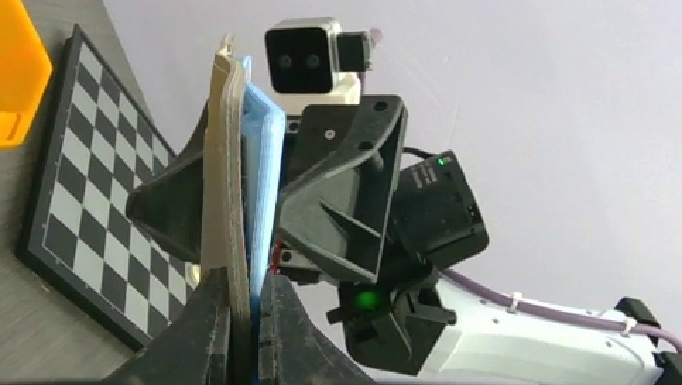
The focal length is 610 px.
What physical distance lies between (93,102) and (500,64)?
1.636ft

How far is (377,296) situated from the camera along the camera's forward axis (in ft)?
1.368

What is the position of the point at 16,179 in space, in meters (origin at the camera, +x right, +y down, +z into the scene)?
(-0.257, -0.010, 0.451)

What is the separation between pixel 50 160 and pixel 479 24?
55.1 cm

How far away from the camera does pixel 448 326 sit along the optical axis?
438 millimetres

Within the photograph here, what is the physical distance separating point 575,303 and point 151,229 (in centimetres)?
71.0

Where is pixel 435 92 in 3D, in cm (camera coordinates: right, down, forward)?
(11.7, -12.8, 81.0)

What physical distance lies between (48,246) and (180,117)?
0.414m

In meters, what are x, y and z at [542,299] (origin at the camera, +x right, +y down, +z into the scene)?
(0.264, 0.143, 0.852)

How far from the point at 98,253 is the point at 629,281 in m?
0.679

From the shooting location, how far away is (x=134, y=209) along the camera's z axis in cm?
26.7

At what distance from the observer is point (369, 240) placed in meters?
0.305

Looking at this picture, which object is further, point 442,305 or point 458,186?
point 442,305

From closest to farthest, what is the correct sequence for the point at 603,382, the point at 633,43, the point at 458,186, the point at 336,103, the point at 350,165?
1. the point at 350,165
2. the point at 336,103
3. the point at 458,186
4. the point at 603,382
5. the point at 633,43

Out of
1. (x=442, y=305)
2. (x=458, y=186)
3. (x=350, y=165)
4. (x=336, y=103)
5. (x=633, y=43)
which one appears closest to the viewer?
(x=350, y=165)

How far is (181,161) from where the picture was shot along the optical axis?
30.2 cm

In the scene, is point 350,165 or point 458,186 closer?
point 350,165

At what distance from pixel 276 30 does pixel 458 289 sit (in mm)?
235

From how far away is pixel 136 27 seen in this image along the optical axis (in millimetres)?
799

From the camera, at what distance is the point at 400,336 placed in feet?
1.376

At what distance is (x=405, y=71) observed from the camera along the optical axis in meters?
0.805

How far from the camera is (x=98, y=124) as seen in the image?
0.581 m

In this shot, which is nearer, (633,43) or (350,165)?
(350,165)
